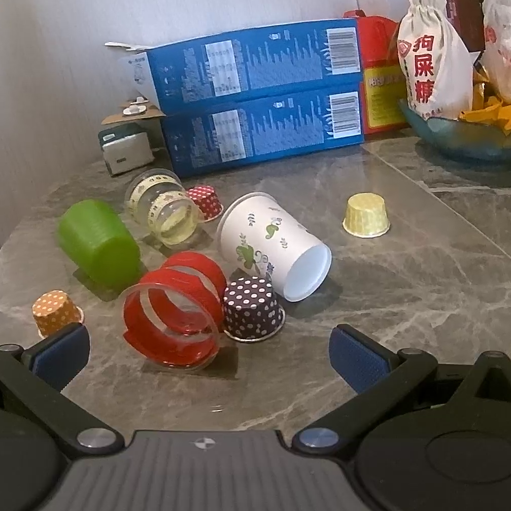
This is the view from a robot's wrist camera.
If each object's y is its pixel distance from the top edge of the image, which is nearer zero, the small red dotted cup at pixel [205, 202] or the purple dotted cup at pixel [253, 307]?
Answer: the small red dotted cup
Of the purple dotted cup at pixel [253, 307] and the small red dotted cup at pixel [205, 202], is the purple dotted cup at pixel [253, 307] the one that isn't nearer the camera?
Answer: no
